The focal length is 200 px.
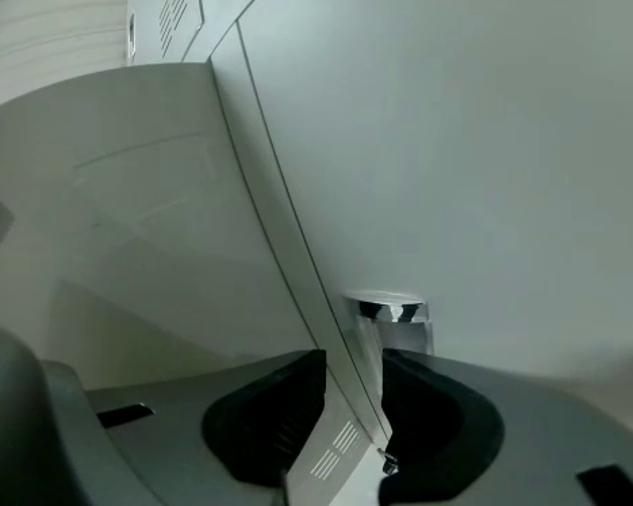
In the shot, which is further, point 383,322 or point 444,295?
point 383,322

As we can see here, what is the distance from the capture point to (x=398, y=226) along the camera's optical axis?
0.212 feet

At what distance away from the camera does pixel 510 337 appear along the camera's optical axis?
0.168 ft

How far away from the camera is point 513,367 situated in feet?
0.214

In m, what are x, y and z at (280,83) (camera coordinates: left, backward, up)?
(0.016, -0.068, 0.067)

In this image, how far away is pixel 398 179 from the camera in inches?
2.25

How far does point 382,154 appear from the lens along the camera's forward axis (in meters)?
0.057

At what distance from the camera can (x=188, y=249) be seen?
0.095m

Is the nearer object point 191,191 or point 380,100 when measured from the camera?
point 380,100

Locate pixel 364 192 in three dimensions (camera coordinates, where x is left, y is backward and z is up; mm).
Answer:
(-16, -67, 21)

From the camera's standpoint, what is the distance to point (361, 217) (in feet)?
0.238

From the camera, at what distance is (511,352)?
0.053m

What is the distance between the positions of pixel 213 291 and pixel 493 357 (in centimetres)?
13.6

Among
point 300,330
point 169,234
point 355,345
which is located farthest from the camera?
point 300,330

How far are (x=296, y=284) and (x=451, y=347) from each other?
0.089 meters

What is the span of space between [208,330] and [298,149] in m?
0.099

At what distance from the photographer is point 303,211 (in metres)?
0.091

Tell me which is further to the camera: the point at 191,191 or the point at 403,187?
the point at 191,191

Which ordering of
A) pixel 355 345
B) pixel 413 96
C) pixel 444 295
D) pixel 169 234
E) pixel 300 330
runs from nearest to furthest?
pixel 413 96, pixel 444 295, pixel 169 234, pixel 355 345, pixel 300 330

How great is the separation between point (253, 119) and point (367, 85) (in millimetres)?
59

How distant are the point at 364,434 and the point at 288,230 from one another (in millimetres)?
275

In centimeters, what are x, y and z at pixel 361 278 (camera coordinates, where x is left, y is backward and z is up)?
(-1.9, -8.6, -1.1)

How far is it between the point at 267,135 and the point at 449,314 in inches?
4.23
